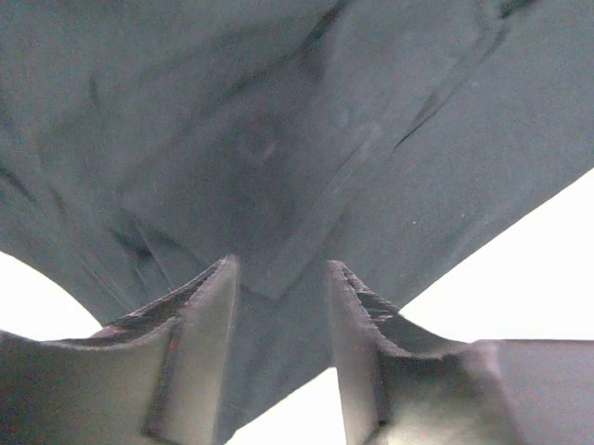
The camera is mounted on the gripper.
> What distance separates the spot at pixel (575, 316) from the camera in mm? Return JSON.
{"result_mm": 316}
> From where this photo was taken, how far away is the spot at pixel (19, 209) in mm? Return JSON.
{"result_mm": 179}
> What's the range from the camera to the spot at pixel (164, 284) in mm? Return JSON.
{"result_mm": 210}
> Judging from the image, how far is the spot at pixel (569, 145) from the spot at pixel (164, 284) in mm? Return JSON.
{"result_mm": 288}
> What distance is there between the spot at pixel (41, 150) and the spot at pixel (19, 209) in mm? Return JSON.
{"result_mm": 32}
